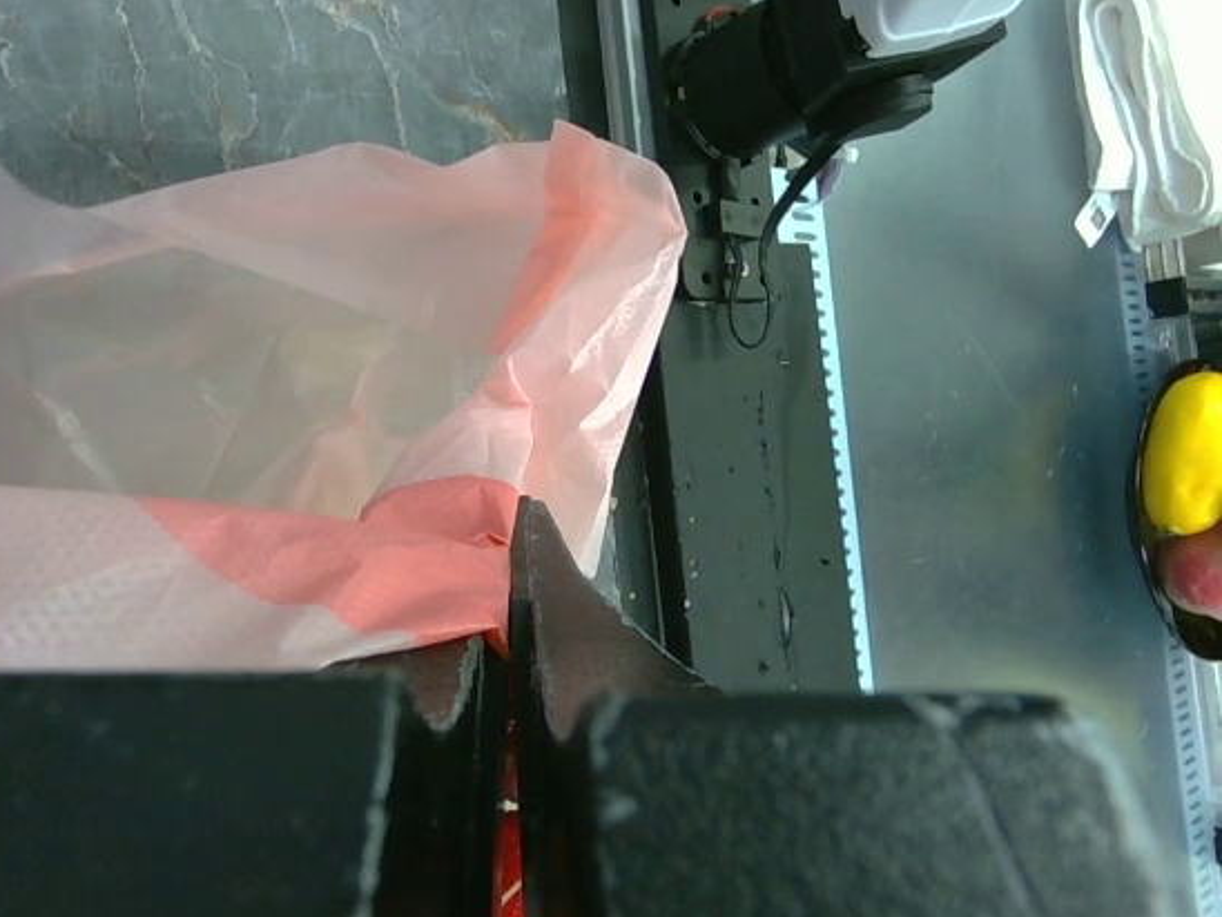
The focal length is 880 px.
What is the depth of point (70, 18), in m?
0.296
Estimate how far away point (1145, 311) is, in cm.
67.9
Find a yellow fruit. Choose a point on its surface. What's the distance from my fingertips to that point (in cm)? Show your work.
Where the fingertips would meet: at (511, 521), depth ≈ 14.9 cm
Yellow fruit: at (1185, 431), depth ≈ 58.6 cm
Forward = object depth - fingertip depth = 58.6 - 14.9 = 43.7 cm
Right of the fingertips ≈ 45.2 cm
Down from the fingertips ≈ -0.5 cm
Straight-line distance = √(forward² + right² + down²) = √(43.7² + 45.2² + (-0.5)²) = 62.9 cm
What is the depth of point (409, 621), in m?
0.093
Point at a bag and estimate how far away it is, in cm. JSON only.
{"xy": [228, 420], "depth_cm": 30.9}
